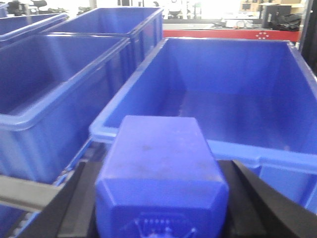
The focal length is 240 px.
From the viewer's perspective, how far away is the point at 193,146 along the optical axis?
0.296 feet

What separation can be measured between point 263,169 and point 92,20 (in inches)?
40.85

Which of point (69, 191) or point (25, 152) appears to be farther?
point (25, 152)

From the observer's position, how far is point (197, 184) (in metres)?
0.072

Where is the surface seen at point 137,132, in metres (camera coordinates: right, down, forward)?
(-0.009, 0.009, 0.098)

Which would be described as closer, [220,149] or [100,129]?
[220,149]

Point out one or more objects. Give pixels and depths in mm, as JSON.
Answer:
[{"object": "deep bin", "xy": [238, 89], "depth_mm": 720}]

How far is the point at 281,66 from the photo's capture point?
643 mm

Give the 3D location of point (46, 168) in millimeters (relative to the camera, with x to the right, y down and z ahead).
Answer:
(-213, 111, 471)

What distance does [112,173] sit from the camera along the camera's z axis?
7.4 centimetres

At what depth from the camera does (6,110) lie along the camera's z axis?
2.334ft

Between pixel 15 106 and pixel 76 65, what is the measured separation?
230 mm

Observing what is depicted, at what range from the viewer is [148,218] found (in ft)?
0.220

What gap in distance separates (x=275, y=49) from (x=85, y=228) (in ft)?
2.379

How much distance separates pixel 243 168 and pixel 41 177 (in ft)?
1.524

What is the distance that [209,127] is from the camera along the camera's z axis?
2.003ft

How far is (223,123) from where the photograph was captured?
1.995 ft

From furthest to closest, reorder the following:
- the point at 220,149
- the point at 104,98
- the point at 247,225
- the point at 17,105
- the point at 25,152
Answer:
the point at 17,105 > the point at 104,98 > the point at 25,152 > the point at 220,149 > the point at 247,225
